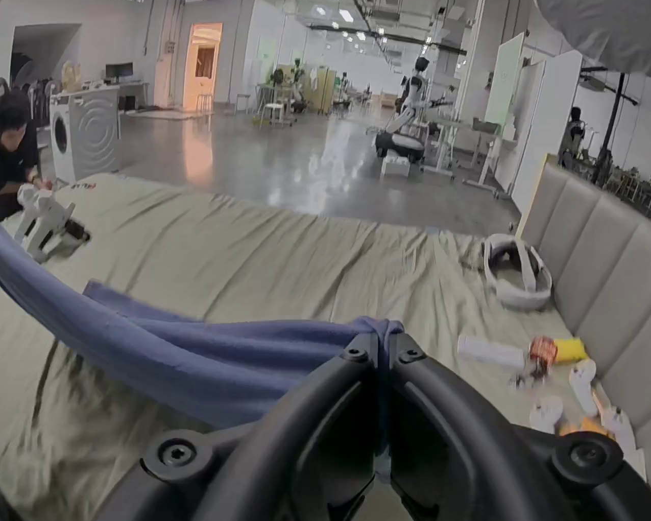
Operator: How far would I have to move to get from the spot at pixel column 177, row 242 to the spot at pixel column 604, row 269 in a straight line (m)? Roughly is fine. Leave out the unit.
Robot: 1.1
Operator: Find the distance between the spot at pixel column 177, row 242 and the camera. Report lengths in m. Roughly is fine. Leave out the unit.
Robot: 0.8
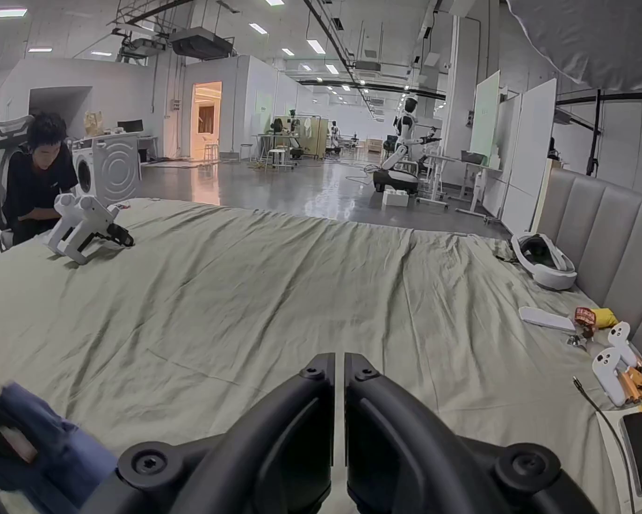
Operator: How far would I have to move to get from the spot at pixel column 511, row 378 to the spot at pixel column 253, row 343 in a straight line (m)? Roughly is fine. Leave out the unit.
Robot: 0.4
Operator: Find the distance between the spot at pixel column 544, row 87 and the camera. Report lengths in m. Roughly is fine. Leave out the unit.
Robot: 1.6
